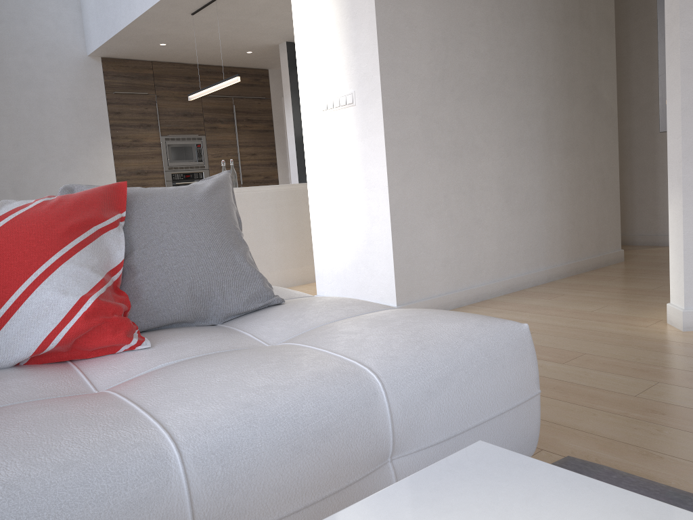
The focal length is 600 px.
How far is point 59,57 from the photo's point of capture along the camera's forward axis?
21.7 ft

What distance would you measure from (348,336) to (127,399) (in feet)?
1.65

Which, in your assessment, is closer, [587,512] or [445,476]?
[587,512]

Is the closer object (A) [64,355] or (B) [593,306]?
(A) [64,355]

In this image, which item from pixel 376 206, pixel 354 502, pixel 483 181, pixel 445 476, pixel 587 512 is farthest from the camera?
pixel 483 181

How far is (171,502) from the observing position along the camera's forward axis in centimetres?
88

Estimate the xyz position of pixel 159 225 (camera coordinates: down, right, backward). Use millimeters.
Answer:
(-93, -502, -1609)

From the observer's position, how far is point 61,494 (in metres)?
0.80

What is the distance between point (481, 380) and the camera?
1.32 metres

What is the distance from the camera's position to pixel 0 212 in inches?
55.0

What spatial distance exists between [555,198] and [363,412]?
3.56 m

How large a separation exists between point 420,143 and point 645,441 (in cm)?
213

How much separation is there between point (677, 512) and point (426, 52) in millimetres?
3194

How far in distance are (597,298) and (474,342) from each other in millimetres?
2536

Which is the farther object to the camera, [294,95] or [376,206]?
[294,95]

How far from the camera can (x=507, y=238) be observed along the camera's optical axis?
3.95 metres

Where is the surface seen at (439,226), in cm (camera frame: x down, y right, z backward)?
(-20, 55, -353)

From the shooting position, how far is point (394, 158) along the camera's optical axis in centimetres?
328

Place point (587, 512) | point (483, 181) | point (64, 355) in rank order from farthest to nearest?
point (483, 181), point (64, 355), point (587, 512)

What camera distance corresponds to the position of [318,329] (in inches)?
58.7

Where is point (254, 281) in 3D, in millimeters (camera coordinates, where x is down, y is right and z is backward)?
(61, -265, -1725)

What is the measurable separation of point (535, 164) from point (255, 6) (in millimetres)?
3050

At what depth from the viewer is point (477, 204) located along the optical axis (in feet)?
12.3
